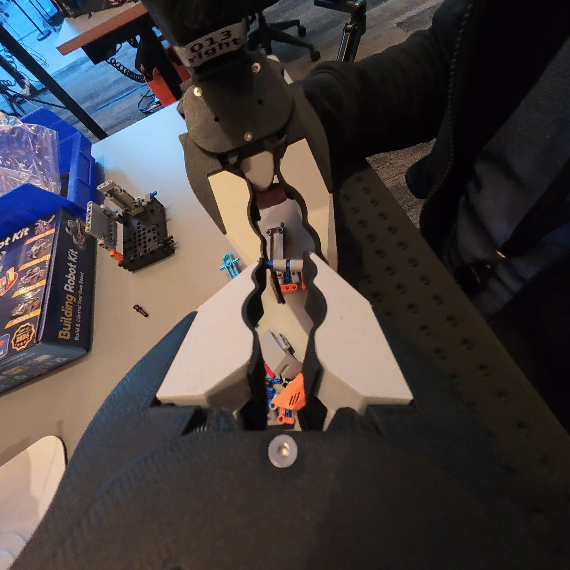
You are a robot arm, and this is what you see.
Input: Could you check if the point at x=363, y=158 is closer to the camera than 0.2 meters? Format: JSON
Output: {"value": false}
Input: the depth at the point at x=56, y=6 (m)? Format: JSON
Output: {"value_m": 1.173}
Input: Seen from the camera, which is farther off, the point at x=461, y=327 or the point at x=45, y=245? Format: JSON
Output: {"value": "point at x=45, y=245"}
Input: farther from camera: the point at x=399, y=93 or the point at x=71, y=255? Format: JSON
Output: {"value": "point at x=71, y=255"}
Input: Any idea how far the point at x=45, y=245 is from the point at x=225, y=278 (m)? Format: JSON
Output: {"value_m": 0.265}
